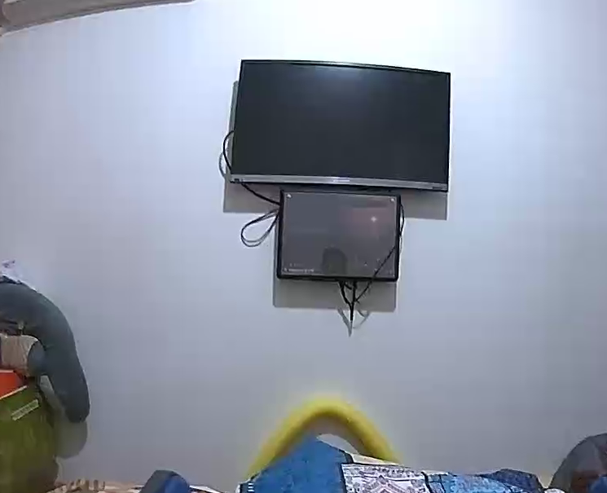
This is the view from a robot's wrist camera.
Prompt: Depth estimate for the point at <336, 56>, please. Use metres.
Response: around 1.74 m

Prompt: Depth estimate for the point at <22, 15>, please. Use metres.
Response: around 1.71 m

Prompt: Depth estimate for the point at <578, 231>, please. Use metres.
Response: around 1.71 m

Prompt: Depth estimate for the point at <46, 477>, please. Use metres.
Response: around 1.42 m

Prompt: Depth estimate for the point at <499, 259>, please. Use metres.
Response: around 1.70 m

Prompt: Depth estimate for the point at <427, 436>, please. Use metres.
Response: around 1.66 m

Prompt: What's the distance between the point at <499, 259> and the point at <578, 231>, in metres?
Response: around 0.36 m

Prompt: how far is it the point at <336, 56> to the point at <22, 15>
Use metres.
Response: around 1.35 m

